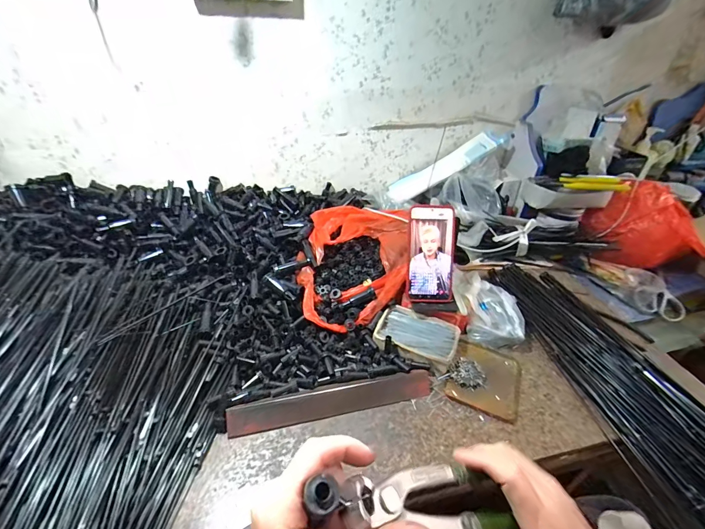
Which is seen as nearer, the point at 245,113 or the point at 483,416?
the point at 483,416

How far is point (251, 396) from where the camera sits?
1.559ft

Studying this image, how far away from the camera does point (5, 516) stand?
320 mm

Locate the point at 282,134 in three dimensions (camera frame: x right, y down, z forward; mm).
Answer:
(-163, -304, 783)

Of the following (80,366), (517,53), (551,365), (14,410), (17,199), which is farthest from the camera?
(517,53)

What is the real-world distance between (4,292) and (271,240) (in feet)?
1.262

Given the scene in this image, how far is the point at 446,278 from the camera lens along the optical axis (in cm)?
58.1

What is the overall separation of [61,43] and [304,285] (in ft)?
2.000

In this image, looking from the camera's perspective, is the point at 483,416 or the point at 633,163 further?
the point at 633,163

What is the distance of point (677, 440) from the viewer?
43.2cm

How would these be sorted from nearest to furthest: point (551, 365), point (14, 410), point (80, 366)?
point (14, 410)
point (80, 366)
point (551, 365)

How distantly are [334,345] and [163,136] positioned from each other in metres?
0.581

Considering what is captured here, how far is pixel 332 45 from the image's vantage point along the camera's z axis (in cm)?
69.6

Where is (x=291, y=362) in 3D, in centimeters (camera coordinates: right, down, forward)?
(-9.3, 15.1, 51.4)

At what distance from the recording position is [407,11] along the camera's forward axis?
27.38 inches

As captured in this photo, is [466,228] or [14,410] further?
[466,228]

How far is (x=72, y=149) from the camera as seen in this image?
700 mm

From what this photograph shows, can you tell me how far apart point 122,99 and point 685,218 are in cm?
127.5

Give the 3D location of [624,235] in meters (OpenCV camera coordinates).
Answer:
(0.668, -0.071, 0.821)

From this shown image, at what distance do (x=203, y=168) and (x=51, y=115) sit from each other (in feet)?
0.920

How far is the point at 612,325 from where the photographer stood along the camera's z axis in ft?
2.050

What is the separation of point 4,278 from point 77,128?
1.219ft

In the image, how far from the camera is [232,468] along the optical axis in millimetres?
416
